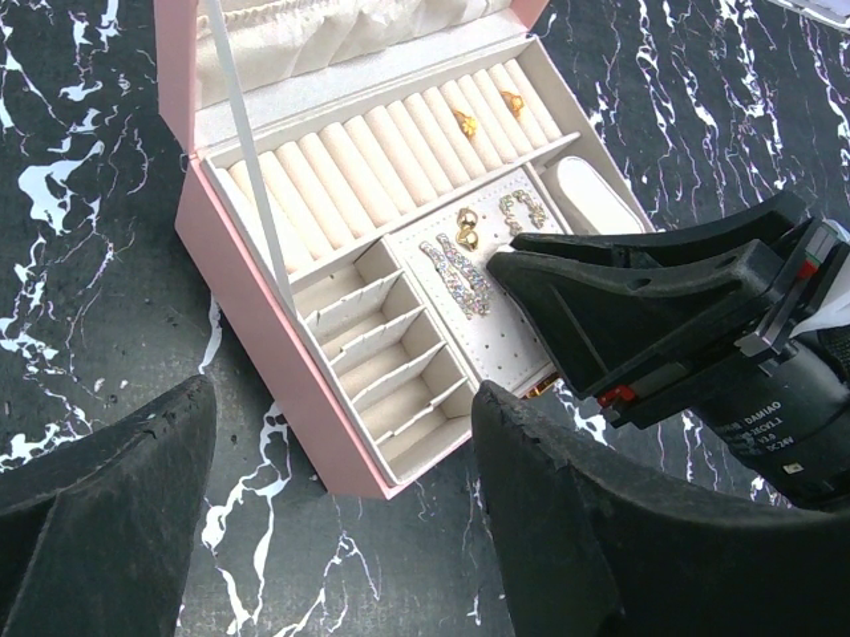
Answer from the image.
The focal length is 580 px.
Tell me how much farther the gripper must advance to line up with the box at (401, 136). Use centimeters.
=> Approx. 19.0 centimeters.
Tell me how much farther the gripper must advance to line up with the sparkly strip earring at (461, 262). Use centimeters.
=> Approx. 12.7 centimeters.
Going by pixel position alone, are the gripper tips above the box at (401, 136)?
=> No.
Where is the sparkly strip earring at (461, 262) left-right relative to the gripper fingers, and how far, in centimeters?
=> Right 5.8 centimeters.
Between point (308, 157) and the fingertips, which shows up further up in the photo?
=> Point (308, 157).
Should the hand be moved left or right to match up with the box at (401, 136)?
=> Right.
